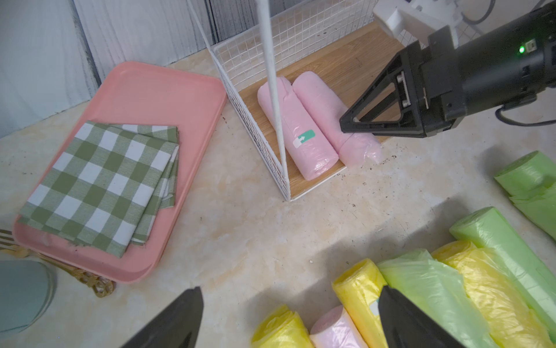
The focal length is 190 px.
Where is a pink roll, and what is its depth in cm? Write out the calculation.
Position in the image: (325, 102)
Edges: (295, 79), (366, 158)
Size in the image = sqrt((366 - 295)**2 + (158 - 79)**2) = 106 px
True size ~ 13.7 cm
Distance from the camera = focal length * true size / size in the image = 190 * 13.7 / 106 = 24.6 cm
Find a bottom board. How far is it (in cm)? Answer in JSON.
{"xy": [345, 59], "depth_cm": 32.6}
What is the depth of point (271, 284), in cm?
23.6
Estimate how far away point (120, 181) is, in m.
0.27
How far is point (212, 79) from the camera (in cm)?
31.8
